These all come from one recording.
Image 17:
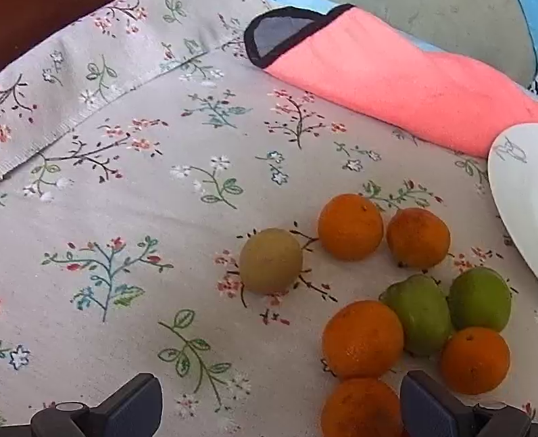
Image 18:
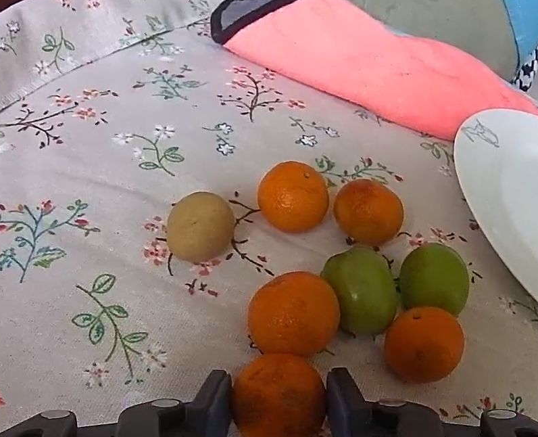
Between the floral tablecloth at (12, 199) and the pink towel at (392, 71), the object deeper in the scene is the pink towel.
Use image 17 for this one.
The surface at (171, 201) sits 24.7 cm from the camera.
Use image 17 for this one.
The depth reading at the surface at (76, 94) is 28.5 cm.
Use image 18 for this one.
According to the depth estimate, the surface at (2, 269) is 18.3 cm from the camera.
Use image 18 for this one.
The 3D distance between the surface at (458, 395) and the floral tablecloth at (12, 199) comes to 20.9 cm.
